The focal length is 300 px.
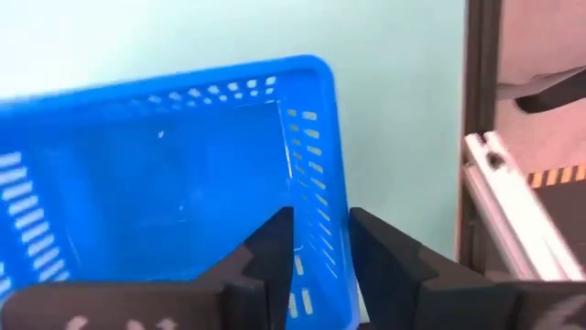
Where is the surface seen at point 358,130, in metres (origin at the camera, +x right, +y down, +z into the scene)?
(0.036, -0.022, 0.172)

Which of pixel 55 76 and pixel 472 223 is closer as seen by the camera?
pixel 55 76

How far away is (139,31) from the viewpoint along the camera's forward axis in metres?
0.142

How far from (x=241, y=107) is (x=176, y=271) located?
0.103 meters

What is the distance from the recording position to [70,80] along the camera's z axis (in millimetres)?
144

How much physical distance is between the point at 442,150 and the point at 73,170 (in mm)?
203

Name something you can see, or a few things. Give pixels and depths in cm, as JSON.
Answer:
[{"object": "frame rail", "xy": [480, 128], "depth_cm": 17.8}]

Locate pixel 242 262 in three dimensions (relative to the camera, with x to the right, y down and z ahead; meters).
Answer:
(-0.012, 0.021, 0.065)

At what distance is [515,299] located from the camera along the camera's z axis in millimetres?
36

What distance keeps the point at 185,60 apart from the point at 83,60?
0.156ft

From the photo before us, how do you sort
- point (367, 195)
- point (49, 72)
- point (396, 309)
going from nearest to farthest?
point (396, 309), point (49, 72), point (367, 195)

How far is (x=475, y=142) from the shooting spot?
0.563 feet

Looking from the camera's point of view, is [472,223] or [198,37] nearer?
[198,37]

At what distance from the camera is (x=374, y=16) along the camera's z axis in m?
0.156

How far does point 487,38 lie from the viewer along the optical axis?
16.4 centimetres

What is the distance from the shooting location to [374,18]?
15.6 centimetres

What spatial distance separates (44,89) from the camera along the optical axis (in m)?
0.143

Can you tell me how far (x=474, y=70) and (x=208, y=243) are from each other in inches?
7.22
